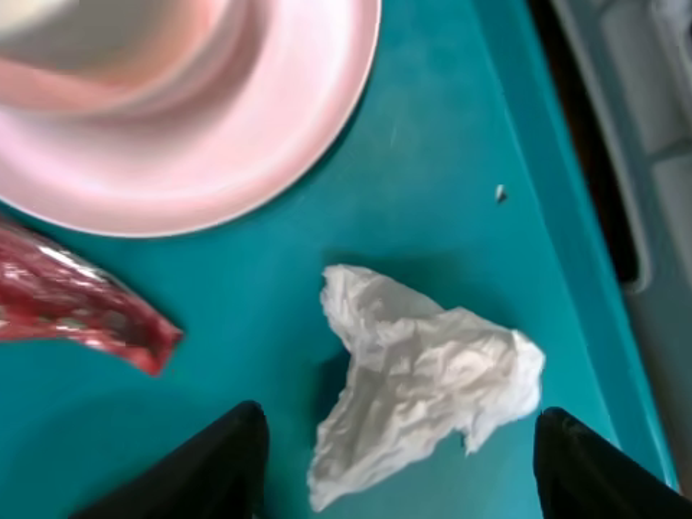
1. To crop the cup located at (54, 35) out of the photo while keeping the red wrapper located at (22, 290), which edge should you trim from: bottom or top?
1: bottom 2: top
2
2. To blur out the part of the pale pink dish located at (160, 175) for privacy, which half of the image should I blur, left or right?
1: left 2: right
1
